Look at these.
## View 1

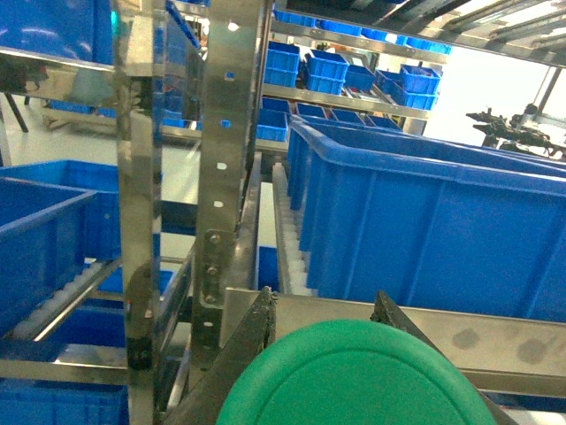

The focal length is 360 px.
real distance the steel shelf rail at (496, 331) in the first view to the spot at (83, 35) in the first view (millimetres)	823
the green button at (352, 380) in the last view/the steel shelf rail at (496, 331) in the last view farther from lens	steel shelf rail
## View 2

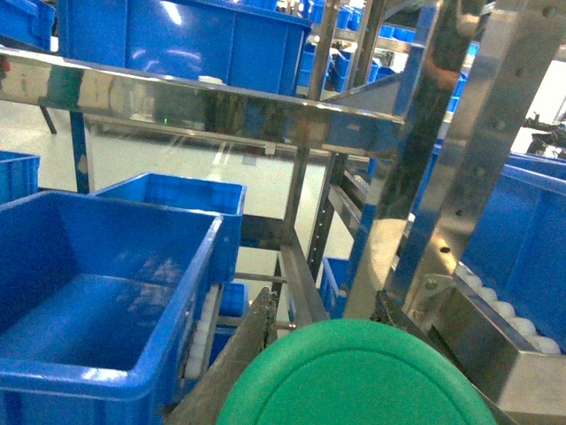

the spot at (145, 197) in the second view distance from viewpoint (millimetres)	1067
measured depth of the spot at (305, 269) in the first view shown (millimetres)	479
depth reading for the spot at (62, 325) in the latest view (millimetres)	583
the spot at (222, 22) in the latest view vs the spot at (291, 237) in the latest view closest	spot at (222, 22) in the latest view
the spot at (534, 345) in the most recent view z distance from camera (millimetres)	375
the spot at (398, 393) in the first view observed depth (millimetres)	68
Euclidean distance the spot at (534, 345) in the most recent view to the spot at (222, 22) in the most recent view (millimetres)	667
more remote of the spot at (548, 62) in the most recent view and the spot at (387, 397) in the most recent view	spot at (548, 62) in the most recent view
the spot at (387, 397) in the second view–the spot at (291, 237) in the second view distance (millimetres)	1033
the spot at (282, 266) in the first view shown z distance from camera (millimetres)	498
